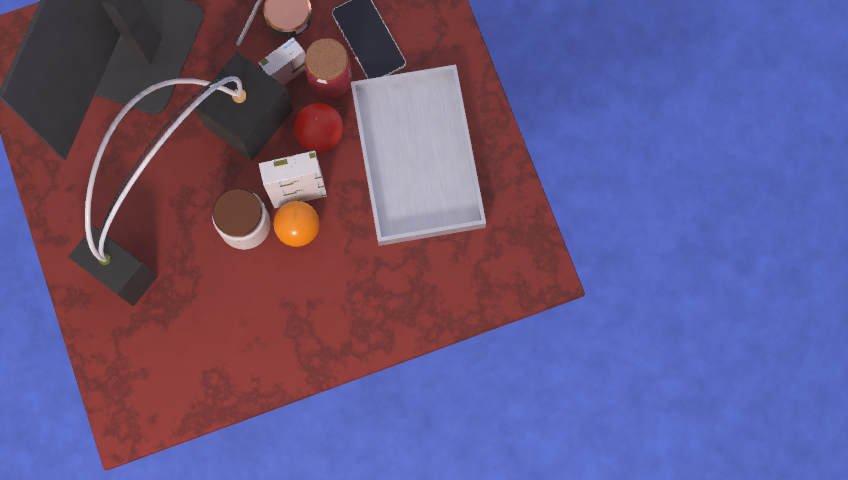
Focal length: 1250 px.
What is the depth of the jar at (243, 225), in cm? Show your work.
True size ~ 10.7 cm
Endpoints: (227, 191), (254, 246)
Apparent size = sqrt((254 - 227)**2 + (246 - 191)**2) = 61 px
Depth = focal length * true size / apparent size = 1250 * 10.7 / 61 = 219.3 cm
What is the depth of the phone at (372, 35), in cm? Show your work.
True size ~ 7.6 cm
Endpoints: (350, 48), (387, 28)
Apparent size = sqrt((387 - 350)**2 + (48 - 28)**2) = 42 px
Depth = focal length * true size / apparent size = 1250 * 7.6 / 42 = 226.2 cm
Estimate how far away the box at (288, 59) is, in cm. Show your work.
True size ~ 7.1 cm
Endpoints: (269, 74), (302, 50)
Apparent size = sqrt((302 - 269)**2 + (74 - 50)**2) = 41 px
Depth = focal length * true size / apparent size = 1250 * 7.1 / 41 = 216.5 cm
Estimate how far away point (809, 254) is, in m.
2.861
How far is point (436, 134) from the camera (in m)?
2.204
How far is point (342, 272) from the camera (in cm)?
215.4
